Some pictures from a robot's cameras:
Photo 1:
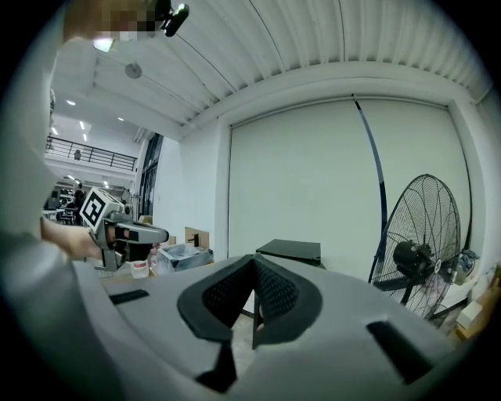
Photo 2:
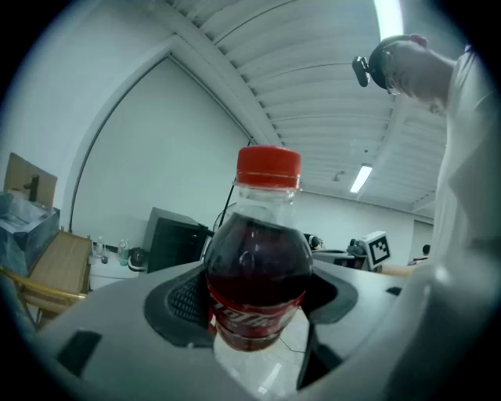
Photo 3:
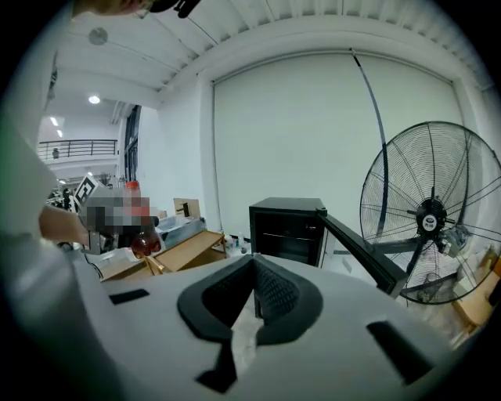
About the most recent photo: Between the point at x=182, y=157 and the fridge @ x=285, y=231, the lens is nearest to the fridge @ x=285, y=231.
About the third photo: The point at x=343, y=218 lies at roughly 0.91 metres from the camera.
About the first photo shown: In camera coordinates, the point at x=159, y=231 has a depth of 0.19 metres.
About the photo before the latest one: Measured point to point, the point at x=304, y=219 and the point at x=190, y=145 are 3.55 metres apart.
